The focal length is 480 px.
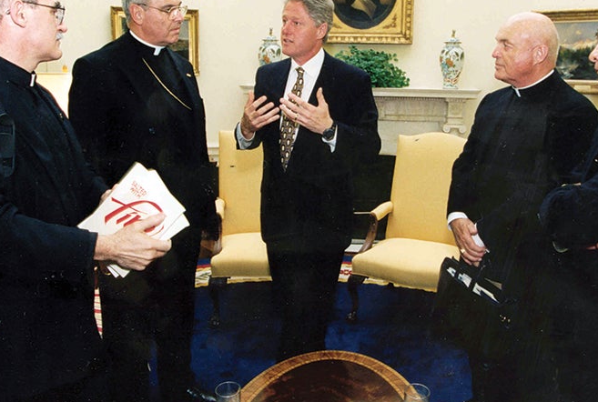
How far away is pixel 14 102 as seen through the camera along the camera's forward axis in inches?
44.0

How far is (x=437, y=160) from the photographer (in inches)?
103

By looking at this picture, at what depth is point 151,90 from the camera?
1.70 m

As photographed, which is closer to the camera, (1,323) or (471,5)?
(1,323)

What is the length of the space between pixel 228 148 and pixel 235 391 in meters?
1.66

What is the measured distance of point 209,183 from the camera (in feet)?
6.27

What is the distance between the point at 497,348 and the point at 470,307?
0.52 ft

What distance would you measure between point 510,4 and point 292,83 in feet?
3.05

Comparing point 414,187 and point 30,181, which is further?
point 414,187

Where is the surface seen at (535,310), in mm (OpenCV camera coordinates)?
(782, 361, 1589)

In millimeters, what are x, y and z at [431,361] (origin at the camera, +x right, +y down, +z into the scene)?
(614, 738, 2244)

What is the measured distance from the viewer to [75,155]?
1.31 m

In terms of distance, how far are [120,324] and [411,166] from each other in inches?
65.7

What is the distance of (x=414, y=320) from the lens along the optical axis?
262 cm

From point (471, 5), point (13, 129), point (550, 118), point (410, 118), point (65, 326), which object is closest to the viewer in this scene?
point (13, 129)

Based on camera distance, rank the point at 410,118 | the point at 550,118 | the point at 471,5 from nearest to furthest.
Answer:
the point at 550,118
the point at 471,5
the point at 410,118

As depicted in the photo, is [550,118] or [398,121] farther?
[398,121]

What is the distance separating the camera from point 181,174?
1792mm

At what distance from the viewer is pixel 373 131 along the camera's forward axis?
1856 millimetres

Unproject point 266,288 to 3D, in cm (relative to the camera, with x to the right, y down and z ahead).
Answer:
(-20, 55, 305)

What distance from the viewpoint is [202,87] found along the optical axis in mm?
2297

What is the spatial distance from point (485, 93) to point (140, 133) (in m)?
1.47

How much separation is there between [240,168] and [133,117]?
1.11 m
